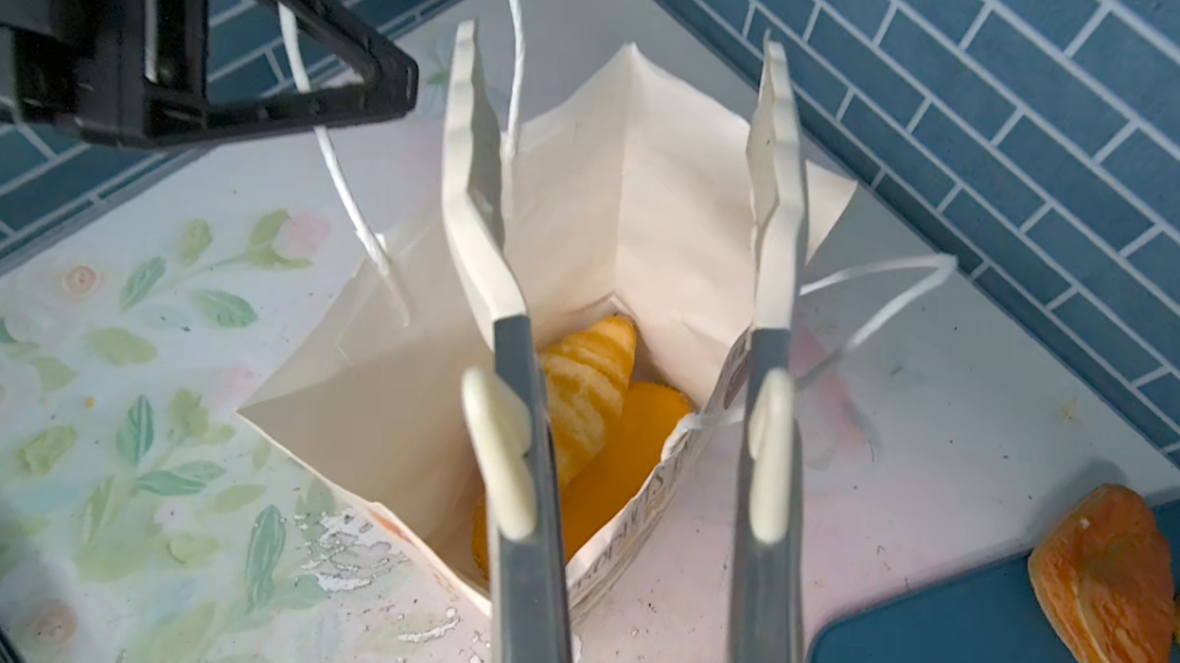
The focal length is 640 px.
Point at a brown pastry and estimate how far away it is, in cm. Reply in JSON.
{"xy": [1100, 570], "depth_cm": 45.4}
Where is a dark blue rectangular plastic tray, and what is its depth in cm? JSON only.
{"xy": [960, 645], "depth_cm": 47.0}
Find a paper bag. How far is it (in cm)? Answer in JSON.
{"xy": [626, 211], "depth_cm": 36.1}
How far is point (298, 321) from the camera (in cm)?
50.1
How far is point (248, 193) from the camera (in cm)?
53.4
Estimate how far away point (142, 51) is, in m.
0.16
